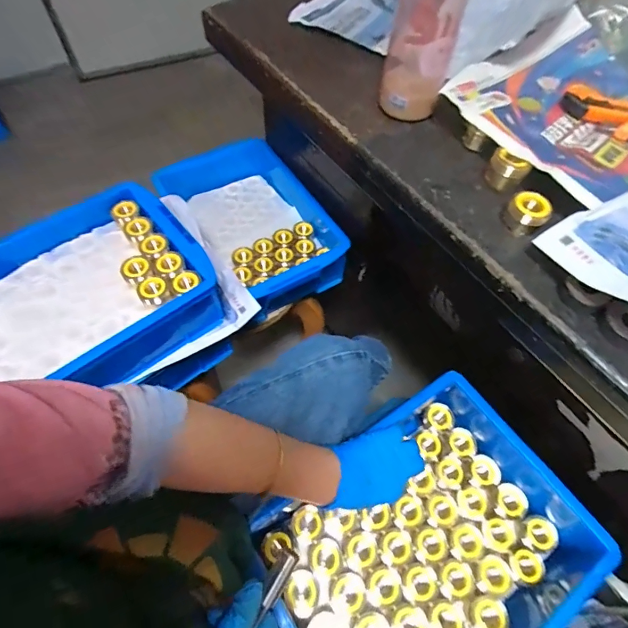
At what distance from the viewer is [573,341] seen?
373 mm

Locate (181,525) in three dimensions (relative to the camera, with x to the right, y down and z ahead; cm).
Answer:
(-12.3, 19.4, 39.0)

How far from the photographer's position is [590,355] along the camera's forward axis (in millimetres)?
365

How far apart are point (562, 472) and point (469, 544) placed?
0.178 meters

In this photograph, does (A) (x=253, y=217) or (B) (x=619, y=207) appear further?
(A) (x=253, y=217)

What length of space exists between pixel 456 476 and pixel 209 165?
2.319ft

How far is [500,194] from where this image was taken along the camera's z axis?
45.2 centimetres

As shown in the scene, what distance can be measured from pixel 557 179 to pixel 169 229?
1.587 feet

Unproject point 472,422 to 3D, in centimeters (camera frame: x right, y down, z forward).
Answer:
(22.6, 15.5, 60.0)

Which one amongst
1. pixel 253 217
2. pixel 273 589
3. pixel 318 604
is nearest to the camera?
pixel 273 589

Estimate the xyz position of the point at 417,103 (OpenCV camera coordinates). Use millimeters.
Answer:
(127, -260, 500)

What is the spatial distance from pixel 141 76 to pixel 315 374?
202.8 cm

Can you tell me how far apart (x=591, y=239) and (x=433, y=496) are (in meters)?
0.353

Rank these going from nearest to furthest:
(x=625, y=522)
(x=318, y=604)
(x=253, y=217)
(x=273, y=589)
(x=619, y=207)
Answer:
(x=273, y=589) → (x=619, y=207) → (x=318, y=604) → (x=625, y=522) → (x=253, y=217)

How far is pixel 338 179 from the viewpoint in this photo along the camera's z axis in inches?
28.12

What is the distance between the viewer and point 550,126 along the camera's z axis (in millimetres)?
478

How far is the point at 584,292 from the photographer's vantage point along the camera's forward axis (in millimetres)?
380

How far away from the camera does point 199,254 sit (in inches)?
21.37

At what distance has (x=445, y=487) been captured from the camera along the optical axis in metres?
0.566

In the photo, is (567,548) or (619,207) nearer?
(619,207)

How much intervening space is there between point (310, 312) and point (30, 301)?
0.495 metres

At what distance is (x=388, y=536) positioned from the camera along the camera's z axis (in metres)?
0.510

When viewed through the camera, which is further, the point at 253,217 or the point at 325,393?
the point at 253,217
